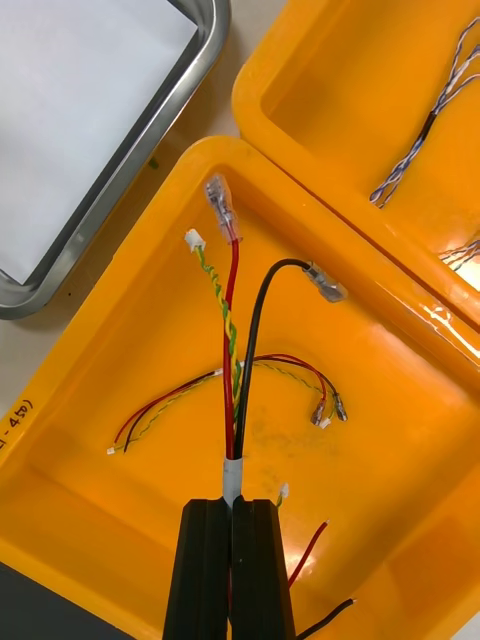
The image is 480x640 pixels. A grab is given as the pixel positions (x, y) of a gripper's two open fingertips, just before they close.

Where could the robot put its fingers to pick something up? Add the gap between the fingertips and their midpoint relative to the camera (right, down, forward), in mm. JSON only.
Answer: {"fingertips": [[297, 301], [333, 258]], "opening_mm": 32, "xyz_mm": [48, -23, 228]}

